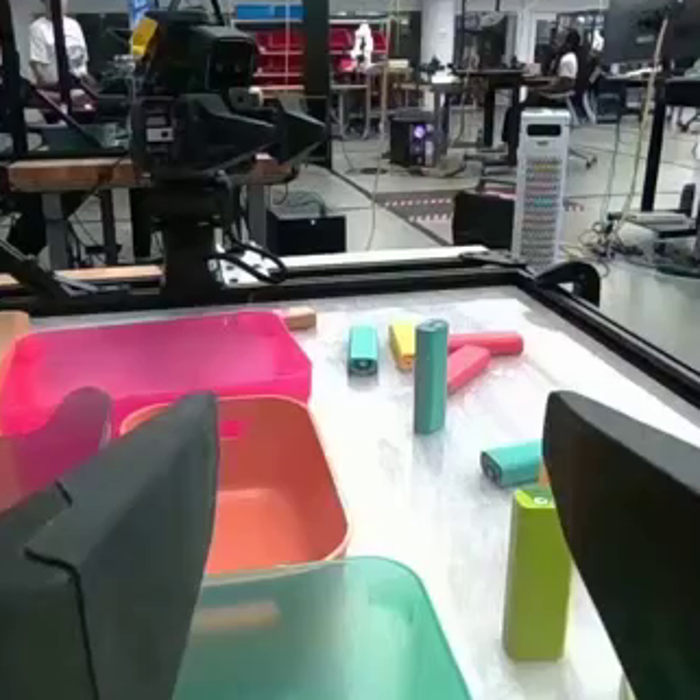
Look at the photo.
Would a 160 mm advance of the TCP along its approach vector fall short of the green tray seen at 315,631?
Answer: no
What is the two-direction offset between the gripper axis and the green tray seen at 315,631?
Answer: 8 mm left and 151 mm down
